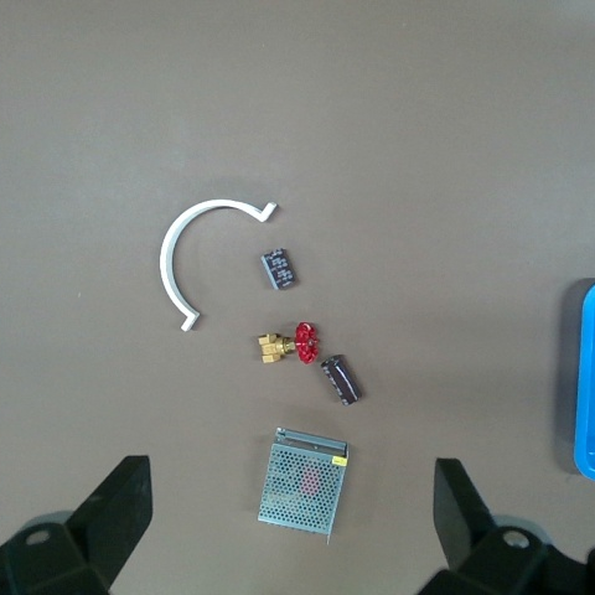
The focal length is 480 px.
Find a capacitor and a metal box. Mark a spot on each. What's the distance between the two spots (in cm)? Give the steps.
Capacitor: at (340, 378), depth: about 61.7 cm
Metal box: at (304, 485), depth: about 62.1 cm
Difference in the image plane: about 14.7 cm
Depth difference = 62.1 - 61.7 = 0.4 cm
Straight-line distance = sqrt(difference in the image plane^2 + depth difference^2) = sqrt(14.7^2 + 0.4^2) = 14.7 cm
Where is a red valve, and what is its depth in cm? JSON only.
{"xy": [304, 343], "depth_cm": 59.2}
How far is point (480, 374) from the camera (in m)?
0.637
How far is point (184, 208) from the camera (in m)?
0.623
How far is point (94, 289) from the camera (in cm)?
63.8
